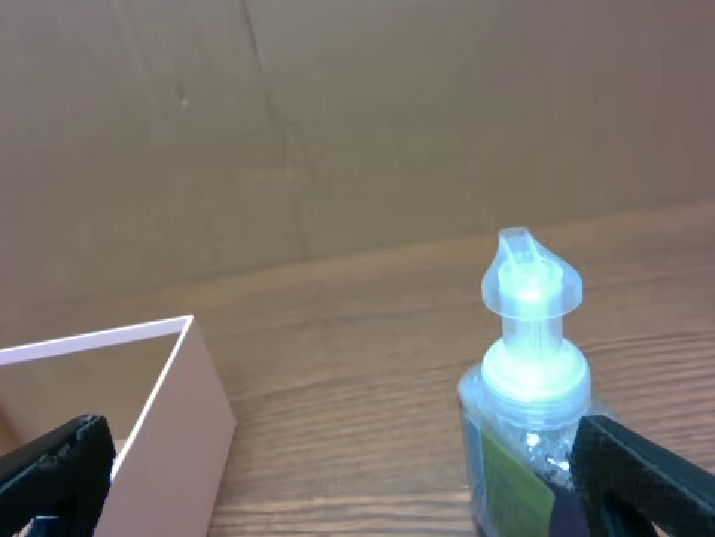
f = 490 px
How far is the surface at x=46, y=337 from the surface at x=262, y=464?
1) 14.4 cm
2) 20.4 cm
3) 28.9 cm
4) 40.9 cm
4)

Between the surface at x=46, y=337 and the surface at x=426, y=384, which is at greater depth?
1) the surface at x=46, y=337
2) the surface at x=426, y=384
1)

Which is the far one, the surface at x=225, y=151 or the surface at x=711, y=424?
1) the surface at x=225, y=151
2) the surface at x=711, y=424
1)

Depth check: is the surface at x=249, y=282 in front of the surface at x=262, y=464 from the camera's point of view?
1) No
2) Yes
1)

